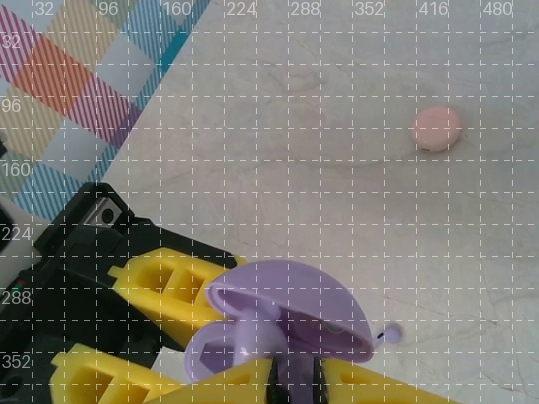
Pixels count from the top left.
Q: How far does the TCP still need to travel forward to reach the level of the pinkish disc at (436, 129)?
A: about 334 mm
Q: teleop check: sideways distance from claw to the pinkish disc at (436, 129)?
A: 150 mm to the right
